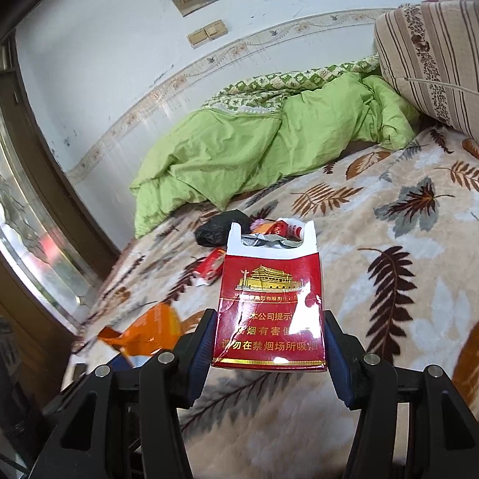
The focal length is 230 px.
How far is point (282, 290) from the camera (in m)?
0.117
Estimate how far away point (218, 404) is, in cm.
20.7
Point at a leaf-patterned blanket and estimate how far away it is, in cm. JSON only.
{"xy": [444, 257], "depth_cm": 21.6}
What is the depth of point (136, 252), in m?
0.740
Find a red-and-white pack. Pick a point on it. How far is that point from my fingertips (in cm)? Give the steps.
Where the fingertips would meet: at (269, 316), depth ≈ 12.9 cm
Red-and-white pack: at (270, 308), depth ≈ 11.2 cm
Forward = object depth - fingertip depth = 11.2 - 12.9 = -1.7 cm
Right of the fingertips ≈ 0.0 cm
Down from the fingertips ≈ -0.9 cm
Total distance = sqrt(forward^2 + right^2 + down^2) = sqrt((-1.7)^2 + 0.0^2 + (-0.9)^2) = 1.9 cm
